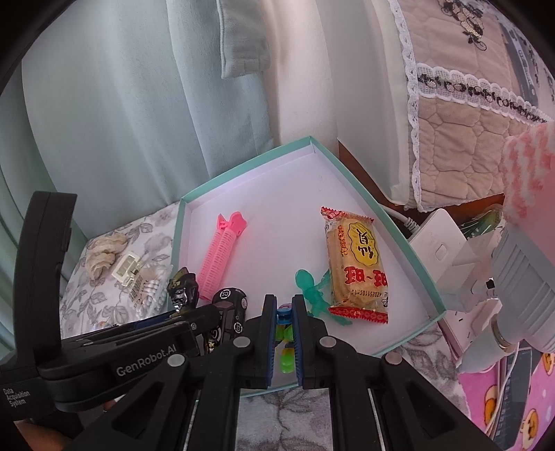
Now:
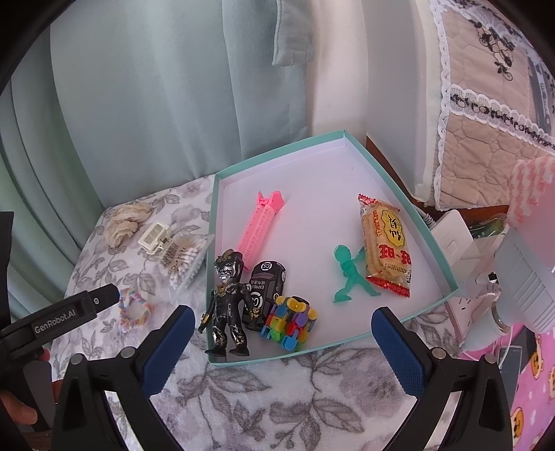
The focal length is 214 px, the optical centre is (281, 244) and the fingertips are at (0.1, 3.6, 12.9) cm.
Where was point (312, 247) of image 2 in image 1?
[275, 271]
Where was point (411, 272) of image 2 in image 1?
[388, 293]
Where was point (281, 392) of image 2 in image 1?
[248, 429]
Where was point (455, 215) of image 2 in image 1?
[442, 215]
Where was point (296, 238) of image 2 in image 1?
[259, 262]
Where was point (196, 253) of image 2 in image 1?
[157, 285]
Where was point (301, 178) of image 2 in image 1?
[266, 195]
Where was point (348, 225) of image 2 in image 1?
[314, 243]
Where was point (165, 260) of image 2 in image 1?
[133, 293]
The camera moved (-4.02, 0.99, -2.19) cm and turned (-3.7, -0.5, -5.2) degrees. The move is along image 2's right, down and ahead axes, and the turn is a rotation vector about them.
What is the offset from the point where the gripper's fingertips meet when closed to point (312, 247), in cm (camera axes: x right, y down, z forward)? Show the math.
Match in image 1: (275, 271)
Lens distortion: small
With the camera's turn undone = (275, 271) rotated by (3.7, 0.5, 5.2) degrees = (275, 257)
Parallax in x = 275 − 312 = -37 px
Pixels from centre = 275 − 281 = -6 px
Depth = (focal length × move right − pixels from centre × move ahead) / parallax = (214 × (-4.02) − (-6) × (-2.19)) / (-37) = (-860.28 − 13.14) / (-37) = -873.42 / (-37) = 23.6 cm
Right of the camera = (x − centre x) × depth / focal length = (312 − 281) × 23.6 / 214 = 3.4 cm
Down from the camera = (y − centre y) × depth / focal length = (247 − 244) × 23.6 / 214 = 0.3 cm
Offset = (right, down, depth) − fingertips = (3.4, 0.3, 23.6) − (0.1, 3.6, 12.9) = (3.3, -3.3, 10.7) cm
Between the fingers? no
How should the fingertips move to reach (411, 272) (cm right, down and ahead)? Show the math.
Match in image 1: (388, 293)
Lens distortion: too large to triangulate
Depth by eye ≈ 18.3 cm
Right of the camera ≈ 13.0 cm
Down from the camera ≈ 2.7 cm
Offset = (right, down, depth) − fingertips = (13.0, 2.7, 18.3) − (0.1, 3.6, 12.9) = (12.9, -0.9, 5.4) cm
Between the fingers? no
